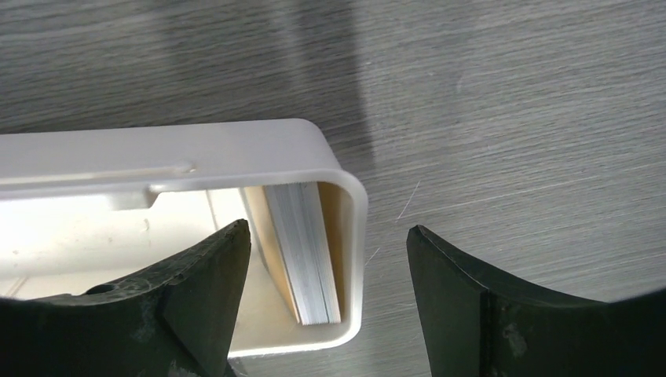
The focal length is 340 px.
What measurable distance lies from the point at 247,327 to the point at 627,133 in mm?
226

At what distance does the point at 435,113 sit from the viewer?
0.166 meters

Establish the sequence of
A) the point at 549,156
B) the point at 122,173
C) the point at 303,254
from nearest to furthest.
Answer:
the point at 122,173, the point at 303,254, the point at 549,156

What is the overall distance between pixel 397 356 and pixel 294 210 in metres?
0.226

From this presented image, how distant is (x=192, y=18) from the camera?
0.131 meters

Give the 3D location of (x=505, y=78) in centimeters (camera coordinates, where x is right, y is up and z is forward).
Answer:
(8.1, 5.3, 15.9)

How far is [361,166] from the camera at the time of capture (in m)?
0.178

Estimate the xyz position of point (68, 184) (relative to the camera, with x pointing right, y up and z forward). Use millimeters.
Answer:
(-79, 1, 100)

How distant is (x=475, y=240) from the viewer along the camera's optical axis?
21.9cm

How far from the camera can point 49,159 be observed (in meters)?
0.120

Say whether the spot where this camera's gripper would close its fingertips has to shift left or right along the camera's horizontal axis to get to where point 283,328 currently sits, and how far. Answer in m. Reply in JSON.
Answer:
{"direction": "left", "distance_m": 0.021}

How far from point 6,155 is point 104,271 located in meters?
0.091

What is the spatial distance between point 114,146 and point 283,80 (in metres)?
0.072

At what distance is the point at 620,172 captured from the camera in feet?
0.659

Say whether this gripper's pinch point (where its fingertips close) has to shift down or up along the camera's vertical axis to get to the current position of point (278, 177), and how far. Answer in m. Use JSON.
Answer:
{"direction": "up", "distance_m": 0.021}

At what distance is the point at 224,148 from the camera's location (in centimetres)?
12.5

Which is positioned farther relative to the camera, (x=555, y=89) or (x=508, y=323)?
(x=555, y=89)

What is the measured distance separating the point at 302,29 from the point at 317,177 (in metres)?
0.069

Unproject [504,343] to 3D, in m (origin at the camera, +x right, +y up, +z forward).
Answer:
(0.033, -0.030, 0.065)

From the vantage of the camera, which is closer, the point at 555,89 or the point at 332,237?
the point at 332,237

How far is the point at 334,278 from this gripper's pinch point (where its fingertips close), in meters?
0.023

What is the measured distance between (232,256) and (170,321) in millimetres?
47

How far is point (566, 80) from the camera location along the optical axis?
164mm

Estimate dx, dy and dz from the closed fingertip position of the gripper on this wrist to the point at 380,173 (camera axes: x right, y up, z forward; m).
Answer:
(0.027, 0.025, 0.032)

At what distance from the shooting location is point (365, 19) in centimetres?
13.9

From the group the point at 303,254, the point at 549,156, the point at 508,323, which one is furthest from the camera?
the point at 549,156
